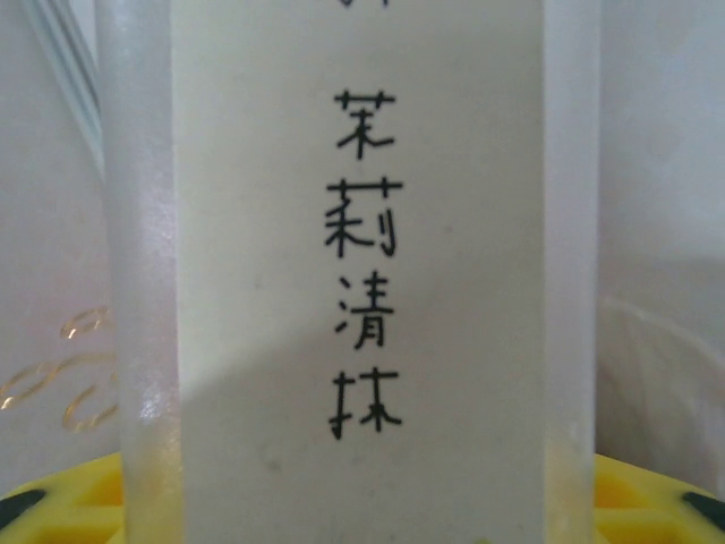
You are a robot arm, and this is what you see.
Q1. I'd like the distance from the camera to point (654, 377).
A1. Approx. 30.5 cm

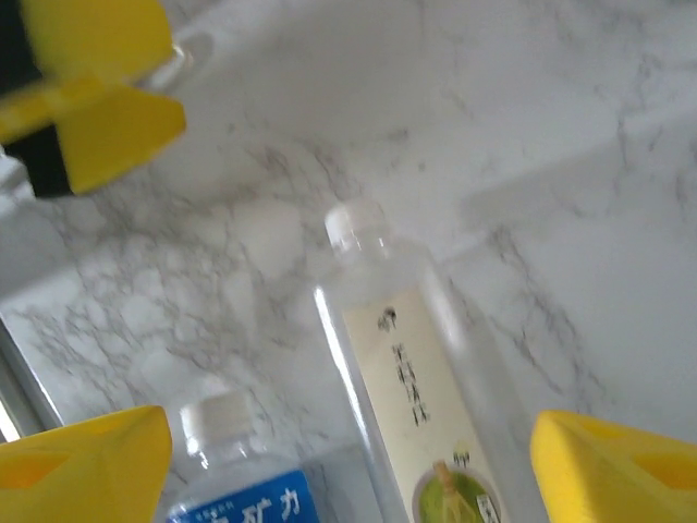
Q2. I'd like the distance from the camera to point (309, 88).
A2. Approx. 28.2 cm

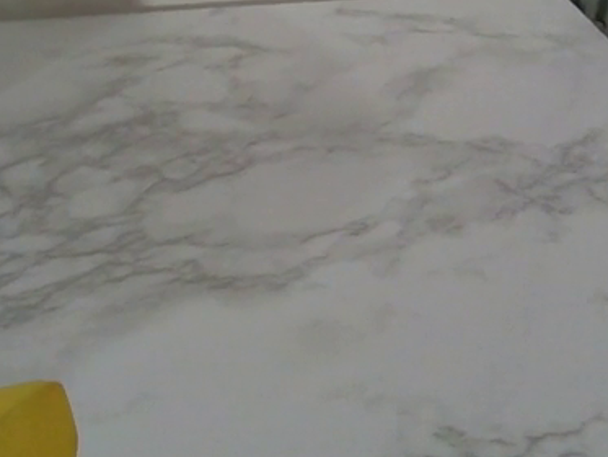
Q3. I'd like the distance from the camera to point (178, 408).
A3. Approx. 22.1 cm

